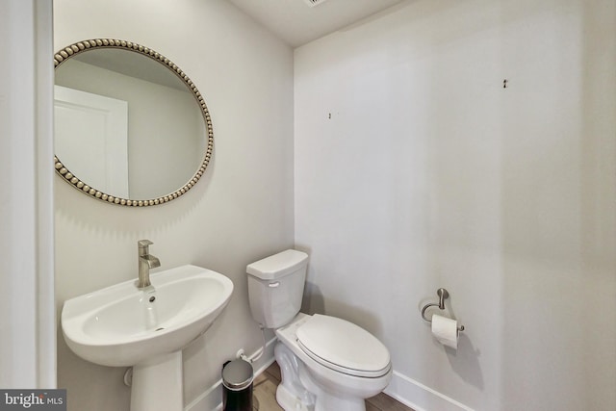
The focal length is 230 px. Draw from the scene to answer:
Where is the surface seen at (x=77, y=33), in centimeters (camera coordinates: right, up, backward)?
(-83, 62, -84)

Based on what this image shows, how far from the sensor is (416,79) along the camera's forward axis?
1287mm

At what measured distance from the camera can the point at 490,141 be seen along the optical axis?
3.67ft

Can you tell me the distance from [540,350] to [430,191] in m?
0.85

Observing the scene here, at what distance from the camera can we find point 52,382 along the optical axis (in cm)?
35

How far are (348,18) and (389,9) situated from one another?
24cm

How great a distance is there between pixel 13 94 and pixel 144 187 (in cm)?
78

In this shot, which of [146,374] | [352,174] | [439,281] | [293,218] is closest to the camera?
[146,374]

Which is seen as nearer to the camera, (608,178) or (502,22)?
(608,178)

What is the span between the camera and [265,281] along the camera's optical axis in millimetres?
1315

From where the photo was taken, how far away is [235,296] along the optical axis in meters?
1.40

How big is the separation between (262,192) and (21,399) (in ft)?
4.23

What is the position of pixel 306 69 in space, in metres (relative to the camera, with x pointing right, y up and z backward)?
(-0.01, 0.99, -1.71)

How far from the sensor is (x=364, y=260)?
1.51 metres

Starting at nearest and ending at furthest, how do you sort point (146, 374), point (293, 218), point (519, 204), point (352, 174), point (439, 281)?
point (146, 374), point (519, 204), point (439, 281), point (352, 174), point (293, 218)

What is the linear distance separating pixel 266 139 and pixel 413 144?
2.99ft

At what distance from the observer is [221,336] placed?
133 centimetres

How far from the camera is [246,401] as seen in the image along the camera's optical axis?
121 centimetres

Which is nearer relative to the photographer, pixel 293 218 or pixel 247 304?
pixel 247 304

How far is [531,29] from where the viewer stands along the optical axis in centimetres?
102

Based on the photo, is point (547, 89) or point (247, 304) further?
point (247, 304)

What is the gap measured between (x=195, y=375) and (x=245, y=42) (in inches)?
74.0

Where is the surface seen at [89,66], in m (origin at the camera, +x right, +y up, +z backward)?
(-0.81, 0.52, -0.87)
